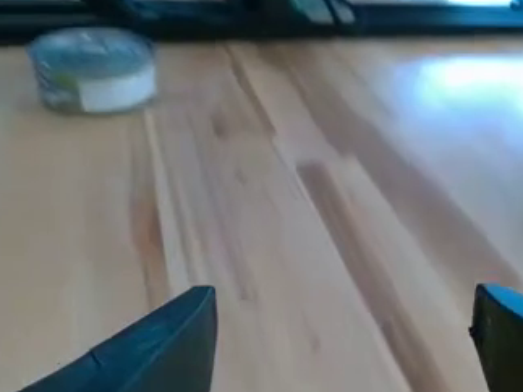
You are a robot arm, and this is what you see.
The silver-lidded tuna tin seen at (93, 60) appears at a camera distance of 36.4 cm.
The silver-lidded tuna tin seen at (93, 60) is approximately 7.9 cm in width.
